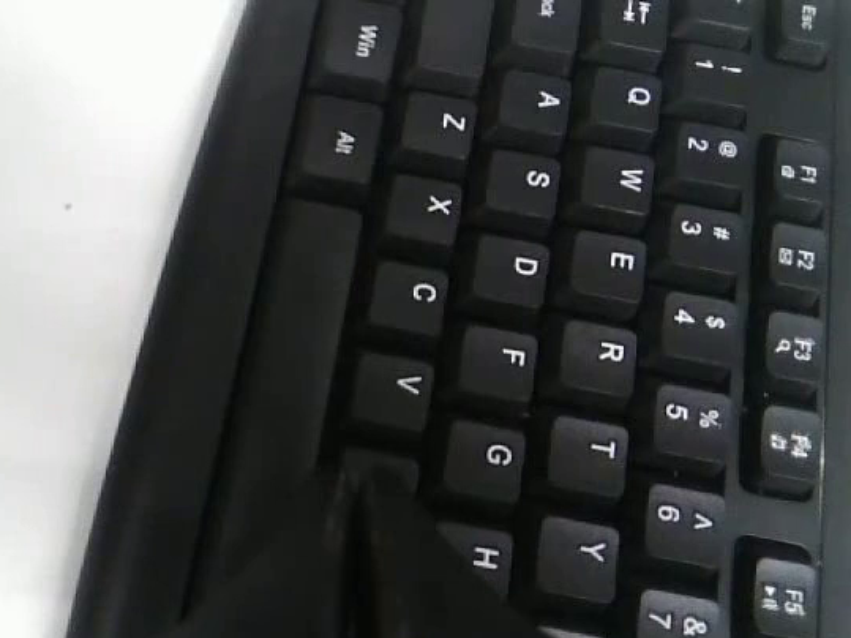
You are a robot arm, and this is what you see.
To face the keyboard at column 536, row 269 head-on, the hand should translate 0.036 m to the right and 0.034 m up.
The axial distance from the jaws to the keyboard at column 536, row 269 is 0.047 m.
